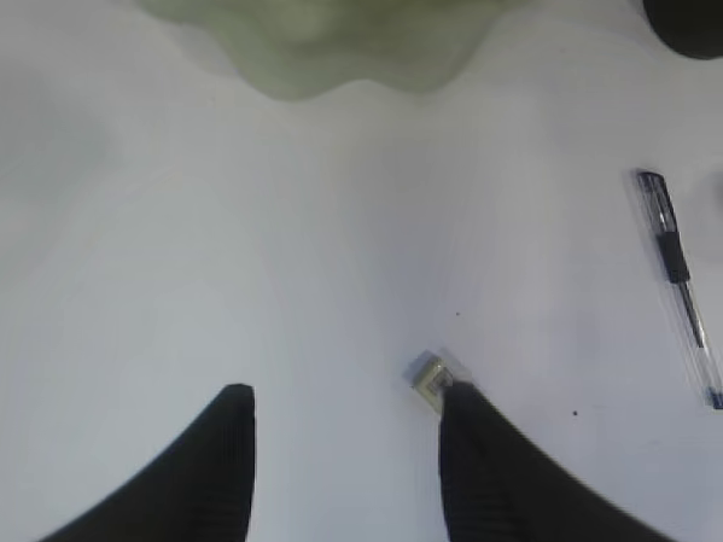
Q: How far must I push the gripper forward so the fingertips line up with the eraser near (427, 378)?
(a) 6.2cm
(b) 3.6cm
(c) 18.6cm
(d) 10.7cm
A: (c)
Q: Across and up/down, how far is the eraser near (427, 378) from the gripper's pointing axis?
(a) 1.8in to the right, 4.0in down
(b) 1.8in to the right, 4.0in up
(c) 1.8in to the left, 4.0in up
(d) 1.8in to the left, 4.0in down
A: (a)
